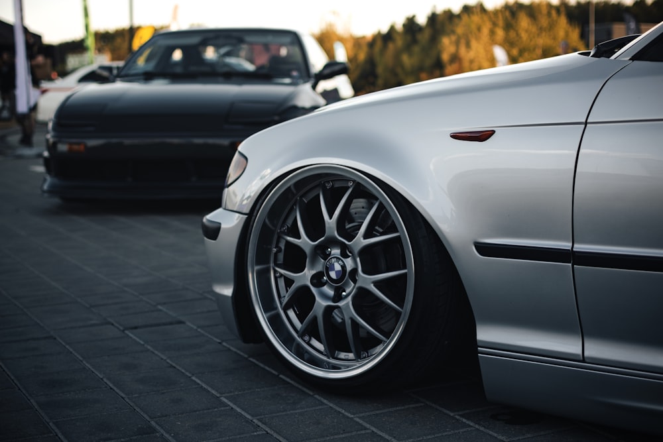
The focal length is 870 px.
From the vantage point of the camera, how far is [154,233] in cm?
623

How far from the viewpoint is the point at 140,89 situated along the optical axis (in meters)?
7.10

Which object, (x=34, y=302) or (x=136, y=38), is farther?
(x=136, y=38)

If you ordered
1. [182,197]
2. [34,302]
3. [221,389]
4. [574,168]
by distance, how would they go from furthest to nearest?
[182,197], [34,302], [221,389], [574,168]

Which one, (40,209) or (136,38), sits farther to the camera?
(136,38)

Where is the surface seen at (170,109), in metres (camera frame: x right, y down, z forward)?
(-1.24, -0.86, 6.71)

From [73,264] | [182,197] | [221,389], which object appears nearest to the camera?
[221,389]

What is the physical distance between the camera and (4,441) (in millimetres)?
2574

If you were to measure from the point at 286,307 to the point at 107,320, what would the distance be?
1226mm

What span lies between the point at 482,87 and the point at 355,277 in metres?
0.74

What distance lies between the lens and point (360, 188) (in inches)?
113

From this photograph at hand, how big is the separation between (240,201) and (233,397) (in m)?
0.69

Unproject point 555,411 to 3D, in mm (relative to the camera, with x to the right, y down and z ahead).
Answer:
(631, 535, 2451)

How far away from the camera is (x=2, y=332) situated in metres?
3.73

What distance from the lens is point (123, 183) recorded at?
264 inches

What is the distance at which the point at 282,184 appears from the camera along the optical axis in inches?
118

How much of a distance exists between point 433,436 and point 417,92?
3.53ft

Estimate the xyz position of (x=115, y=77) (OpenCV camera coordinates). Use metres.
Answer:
(-1.96, -1.30, 7.91)

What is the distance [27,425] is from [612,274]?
1.79 metres

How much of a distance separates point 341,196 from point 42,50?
1673cm

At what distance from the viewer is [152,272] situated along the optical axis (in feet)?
16.2

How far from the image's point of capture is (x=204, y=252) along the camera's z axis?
5.44 m

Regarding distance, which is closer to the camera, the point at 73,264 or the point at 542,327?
the point at 542,327
